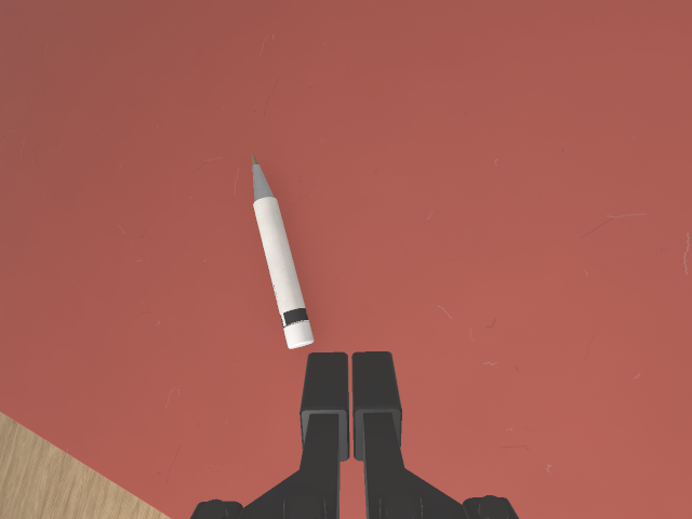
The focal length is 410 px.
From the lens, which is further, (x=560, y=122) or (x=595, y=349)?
(x=560, y=122)

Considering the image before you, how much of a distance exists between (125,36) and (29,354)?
31.8 centimetres

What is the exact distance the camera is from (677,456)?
0.197 metres

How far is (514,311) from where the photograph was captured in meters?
0.233

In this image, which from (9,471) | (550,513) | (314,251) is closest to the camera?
(550,513)

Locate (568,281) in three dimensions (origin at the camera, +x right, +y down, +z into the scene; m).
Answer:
(0.122, 0.012, 0.225)

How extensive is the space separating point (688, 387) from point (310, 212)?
234mm

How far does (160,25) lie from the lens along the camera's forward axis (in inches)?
14.99

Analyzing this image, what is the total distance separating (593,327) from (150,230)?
33.1cm

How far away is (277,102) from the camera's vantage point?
1.041 ft

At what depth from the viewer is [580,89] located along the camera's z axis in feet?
0.776

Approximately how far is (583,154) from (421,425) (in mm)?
183

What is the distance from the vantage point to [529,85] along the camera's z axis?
0.248 meters

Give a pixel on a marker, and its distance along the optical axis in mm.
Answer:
(280, 263), 276 mm

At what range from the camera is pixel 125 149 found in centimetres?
37.4

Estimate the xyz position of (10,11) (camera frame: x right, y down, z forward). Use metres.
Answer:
(-0.398, -0.294, 0.484)

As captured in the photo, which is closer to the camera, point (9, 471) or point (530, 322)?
point (530, 322)

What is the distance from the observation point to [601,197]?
0.737 feet
